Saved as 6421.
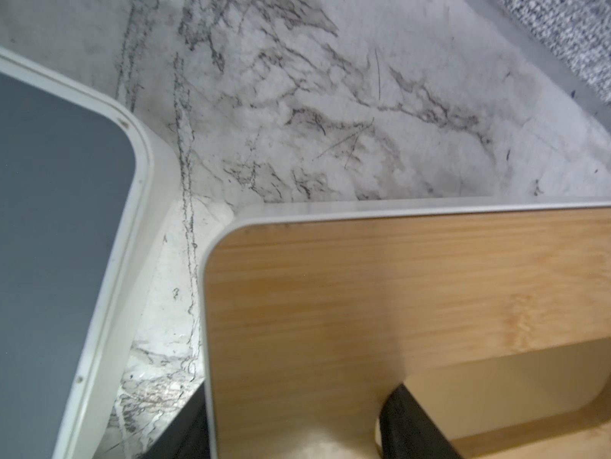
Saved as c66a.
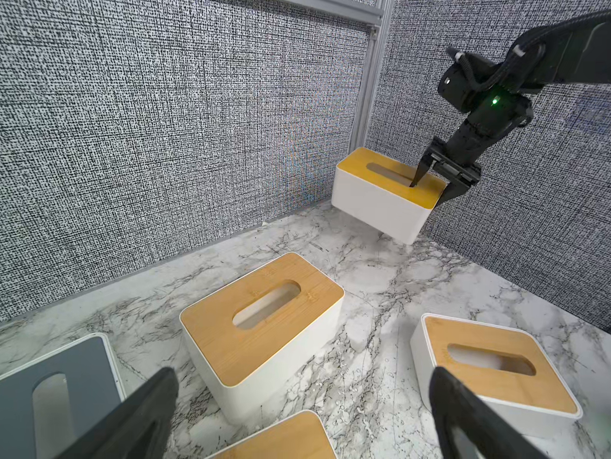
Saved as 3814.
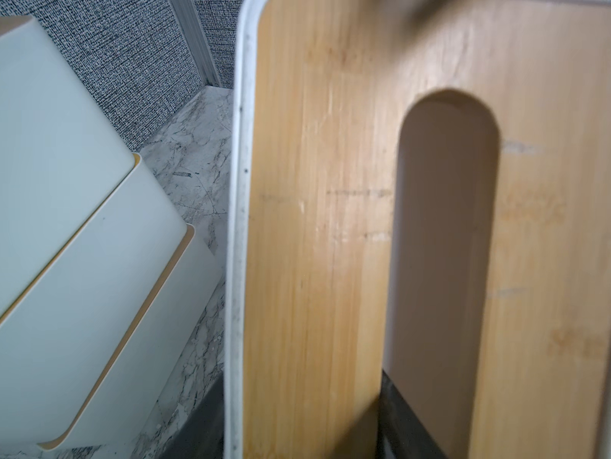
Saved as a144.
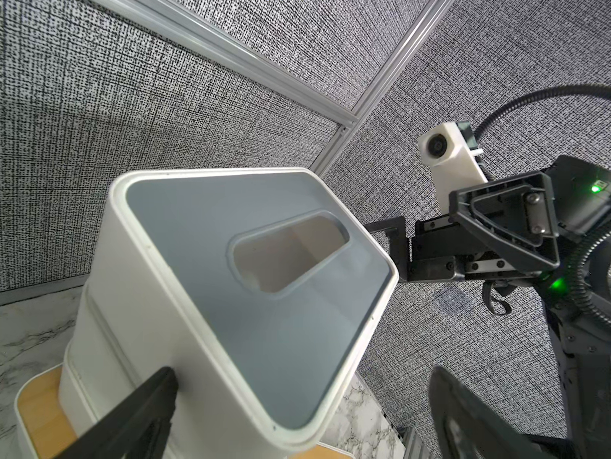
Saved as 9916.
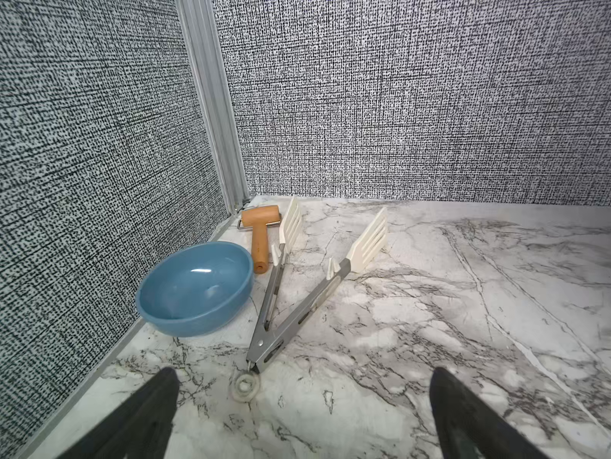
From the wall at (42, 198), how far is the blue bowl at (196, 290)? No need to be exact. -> approx. 7 inches
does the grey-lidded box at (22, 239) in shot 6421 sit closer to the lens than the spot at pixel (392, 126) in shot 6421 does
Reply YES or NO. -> YES
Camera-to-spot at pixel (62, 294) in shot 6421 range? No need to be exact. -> approx. 3 inches
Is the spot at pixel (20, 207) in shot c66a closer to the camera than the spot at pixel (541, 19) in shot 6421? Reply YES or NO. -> NO
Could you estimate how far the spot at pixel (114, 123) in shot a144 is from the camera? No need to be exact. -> approx. 14 inches
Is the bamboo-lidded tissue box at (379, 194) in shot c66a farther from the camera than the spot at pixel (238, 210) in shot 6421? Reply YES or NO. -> YES
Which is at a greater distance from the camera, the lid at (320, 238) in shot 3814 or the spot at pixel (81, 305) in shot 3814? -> the spot at pixel (81, 305) in shot 3814
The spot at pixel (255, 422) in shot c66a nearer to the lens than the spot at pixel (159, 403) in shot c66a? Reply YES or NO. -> NO
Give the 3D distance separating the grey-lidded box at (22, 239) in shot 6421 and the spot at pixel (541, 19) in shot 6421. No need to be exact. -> approx. 12 inches
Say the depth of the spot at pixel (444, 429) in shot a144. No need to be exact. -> approx. 3 inches
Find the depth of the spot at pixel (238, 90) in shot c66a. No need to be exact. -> approx. 21 inches
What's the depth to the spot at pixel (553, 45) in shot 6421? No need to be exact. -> approx. 8 inches
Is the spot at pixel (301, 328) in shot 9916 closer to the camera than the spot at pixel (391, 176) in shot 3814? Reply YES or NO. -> NO
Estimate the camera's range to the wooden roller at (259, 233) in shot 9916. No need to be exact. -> approx. 14 inches
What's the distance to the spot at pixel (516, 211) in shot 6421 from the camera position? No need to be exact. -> approx. 3 inches
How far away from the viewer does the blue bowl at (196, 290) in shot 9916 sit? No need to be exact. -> approx. 11 inches
